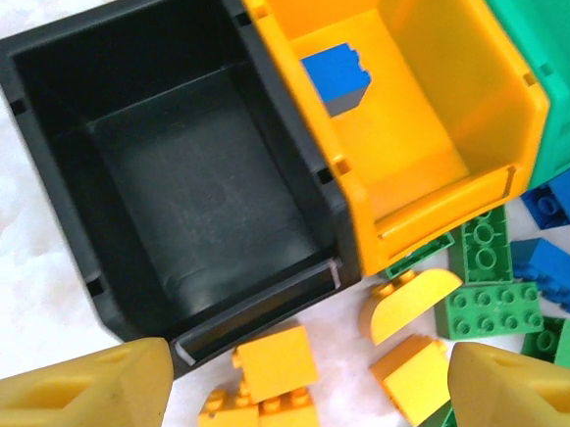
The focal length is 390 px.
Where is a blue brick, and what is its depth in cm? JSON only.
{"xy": [567, 282], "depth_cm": 23.8}
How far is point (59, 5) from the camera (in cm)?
26.3
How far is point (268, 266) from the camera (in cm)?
24.8
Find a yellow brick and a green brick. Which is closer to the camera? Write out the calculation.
Yellow brick: at (410, 372), depth ≈ 21.9 cm
Green brick: at (506, 308), depth ≈ 24.2 cm
Compare the depths: 21.9 < 24.2
Closer: yellow brick
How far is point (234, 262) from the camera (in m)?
0.246
